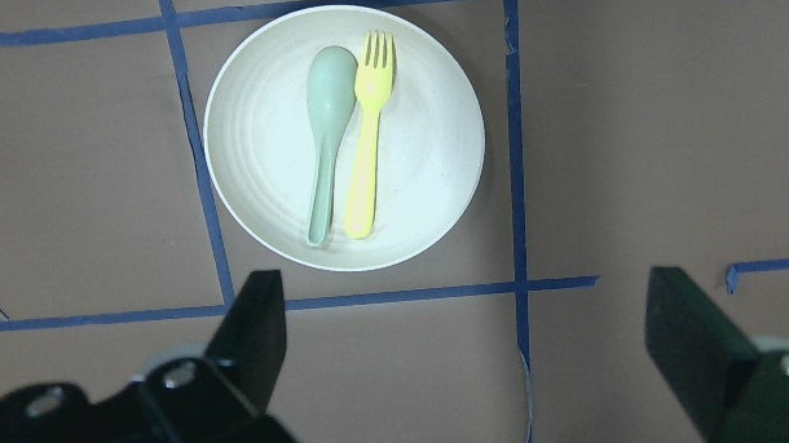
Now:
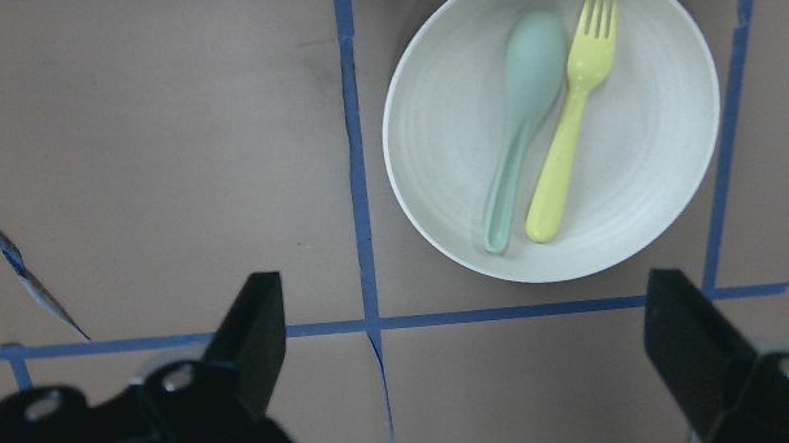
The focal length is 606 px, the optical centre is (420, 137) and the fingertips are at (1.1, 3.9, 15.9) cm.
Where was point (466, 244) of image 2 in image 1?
[293, 241]
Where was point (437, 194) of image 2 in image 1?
[267, 198]
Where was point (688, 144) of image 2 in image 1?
[465, 151]
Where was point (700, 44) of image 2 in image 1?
[459, 70]
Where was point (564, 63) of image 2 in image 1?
[353, 88]
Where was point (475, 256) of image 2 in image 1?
[300, 250]
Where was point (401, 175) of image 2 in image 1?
[230, 184]
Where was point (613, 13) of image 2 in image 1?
[389, 47]
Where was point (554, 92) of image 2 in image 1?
[348, 112]
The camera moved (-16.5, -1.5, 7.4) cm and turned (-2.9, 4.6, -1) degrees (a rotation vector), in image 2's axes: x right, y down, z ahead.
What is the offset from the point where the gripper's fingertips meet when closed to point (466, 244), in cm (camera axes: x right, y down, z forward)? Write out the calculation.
Match in image 1: (293, 241)
Lens distortion: small
Corrected for the turn = (293, 241) rotated by (2.9, -4.6, 1) degrees = (241, 209)
Disparity in x = 241 - 466 = -225 px
Pixels from centre = 241 - 420 = -179 px
Depth = (focal length * move right - pixels from centre * move ahead) / disparity = (606 * (-16.5) - (-179) * 7.4) / (-225) = (-9999 - (-1324.6)) / (-225) = -8674.4 / (-225) = 38.6 cm
Right of the camera = (x - centre x) * depth / focal length = (466 - 420) * 38.6 / 606 = 2.9 cm
Down from the camera = (y - centre y) * depth / focal length = (244 - 137) * 38.6 / 606 = 6.8 cm
Offset = (right, down, depth) - fingertips = (2.9, 6.8, 38.6) - (1.1, 3.9, 15.9) = (1.8, 2.9, 22.7) cm
If I closed now, would that point be between the fingertips? no
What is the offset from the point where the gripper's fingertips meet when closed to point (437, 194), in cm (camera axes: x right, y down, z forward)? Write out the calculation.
Match in image 1: (267, 198)
Lens distortion: small
Corrected for the turn = (267, 198) rotated by (2.9, -4.6, 1) degrees = (214, 165)
Disparity in x = 214 - 437 = -223 px
Pixels from centre = 214 - 420 = -206 px
Depth = (focal length * move right - pixels from centre * move ahead) / disparity = (606 * (-16.5) - (-206) * 7.4) / (-223) = (-9999 - (-1524.4)) / (-223) = -8474.6 / (-223) = 38.0 cm
Right of the camera = (x - centre x) * depth / focal length = (437 - 420) * 38.0 / 606 = 1.1 cm
Down from the camera = (y - centre y) * depth / focal length = (194 - 137) * 38.0 / 606 = 3.6 cm
Offset = (right, down, depth) - fingertips = (1.1, 3.6, 38.0) - (1.1, 3.9, 15.9) = (0.0, -0.3, 22.1) cm
If I closed now, would that point be between the fingertips? no
